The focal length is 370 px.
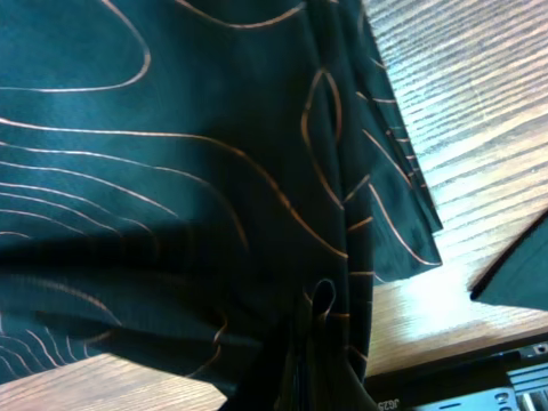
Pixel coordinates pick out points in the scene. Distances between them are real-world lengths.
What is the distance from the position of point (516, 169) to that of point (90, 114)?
0.514 feet

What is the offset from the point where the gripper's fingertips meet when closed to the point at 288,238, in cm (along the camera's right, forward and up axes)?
(0.0, 5.9, 2.1)

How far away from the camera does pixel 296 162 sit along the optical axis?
0.130 m

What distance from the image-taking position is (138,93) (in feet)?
0.381

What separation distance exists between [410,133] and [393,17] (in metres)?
0.041

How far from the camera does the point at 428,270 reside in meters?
0.175

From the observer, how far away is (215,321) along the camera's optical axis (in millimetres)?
181

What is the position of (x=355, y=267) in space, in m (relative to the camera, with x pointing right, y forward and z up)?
(0.036, 0.161, -0.027)

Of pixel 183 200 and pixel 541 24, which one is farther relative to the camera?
pixel 183 200

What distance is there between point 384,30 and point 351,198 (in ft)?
0.194

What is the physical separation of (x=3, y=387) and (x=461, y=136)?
336mm

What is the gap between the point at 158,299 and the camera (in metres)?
0.177

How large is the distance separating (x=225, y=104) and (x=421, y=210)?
9.1 cm

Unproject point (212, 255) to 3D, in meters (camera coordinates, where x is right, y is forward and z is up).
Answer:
(-0.027, 0.167, -0.022)

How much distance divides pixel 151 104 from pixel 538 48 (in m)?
0.121

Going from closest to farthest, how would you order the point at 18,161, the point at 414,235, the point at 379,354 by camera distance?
the point at 18,161 → the point at 414,235 → the point at 379,354

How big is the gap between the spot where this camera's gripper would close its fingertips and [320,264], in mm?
66

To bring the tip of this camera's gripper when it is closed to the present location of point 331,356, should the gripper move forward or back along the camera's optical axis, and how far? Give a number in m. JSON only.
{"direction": "back", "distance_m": 0.025}

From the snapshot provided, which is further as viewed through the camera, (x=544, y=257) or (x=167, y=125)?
(x=544, y=257)

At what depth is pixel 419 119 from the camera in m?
0.124

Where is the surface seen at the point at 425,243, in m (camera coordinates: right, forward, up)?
(0.068, 0.163, -0.017)

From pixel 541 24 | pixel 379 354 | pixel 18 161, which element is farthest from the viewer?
pixel 379 354

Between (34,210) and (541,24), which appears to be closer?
(541,24)

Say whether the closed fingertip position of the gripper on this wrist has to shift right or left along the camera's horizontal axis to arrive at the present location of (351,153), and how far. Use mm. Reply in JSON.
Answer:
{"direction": "right", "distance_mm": 20}

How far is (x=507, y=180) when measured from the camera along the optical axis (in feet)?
0.474

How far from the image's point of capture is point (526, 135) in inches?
5.06

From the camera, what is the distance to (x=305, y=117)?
0.389 ft
